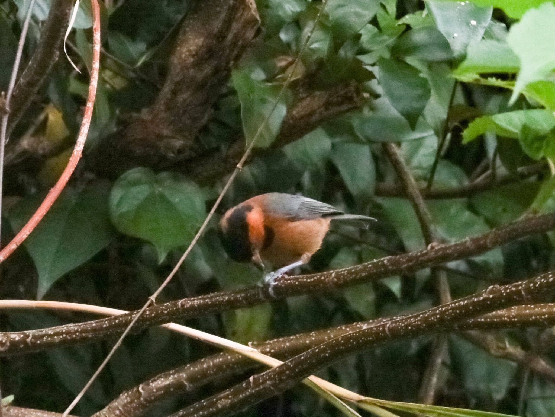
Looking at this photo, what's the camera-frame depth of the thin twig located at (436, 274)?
Its depth is about 761 millimetres.
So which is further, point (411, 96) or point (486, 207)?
Point (486, 207) is further.
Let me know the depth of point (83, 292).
About 730 millimetres.
